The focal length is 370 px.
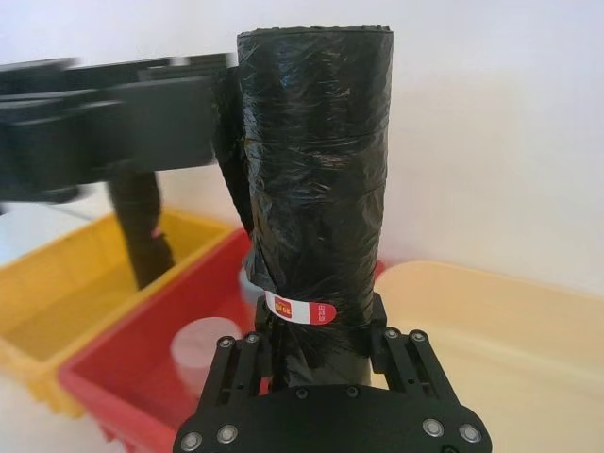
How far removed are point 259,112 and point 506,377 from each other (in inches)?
13.95

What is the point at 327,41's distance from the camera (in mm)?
93

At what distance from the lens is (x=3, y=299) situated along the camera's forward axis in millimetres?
385

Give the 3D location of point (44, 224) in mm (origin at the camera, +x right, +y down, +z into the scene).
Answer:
(-441, -4, 625)

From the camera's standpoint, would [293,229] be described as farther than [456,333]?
No

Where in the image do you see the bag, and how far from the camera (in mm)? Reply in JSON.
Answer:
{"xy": [317, 170], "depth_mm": 110}

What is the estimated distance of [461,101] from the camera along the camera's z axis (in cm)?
30.8

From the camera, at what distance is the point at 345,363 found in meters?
0.15

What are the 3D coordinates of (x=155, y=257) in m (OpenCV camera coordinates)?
(-0.174, 0.036, 0.434)

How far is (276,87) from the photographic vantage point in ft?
0.33

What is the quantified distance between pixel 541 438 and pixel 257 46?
0.35 meters

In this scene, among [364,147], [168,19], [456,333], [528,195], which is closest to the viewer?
[364,147]

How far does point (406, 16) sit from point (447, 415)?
304 millimetres

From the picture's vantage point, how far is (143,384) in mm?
338

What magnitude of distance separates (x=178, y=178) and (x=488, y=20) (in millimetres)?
436

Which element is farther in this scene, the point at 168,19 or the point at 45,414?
the point at 168,19

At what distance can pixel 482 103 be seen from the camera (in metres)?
0.30

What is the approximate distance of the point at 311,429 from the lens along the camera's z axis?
10.1 centimetres
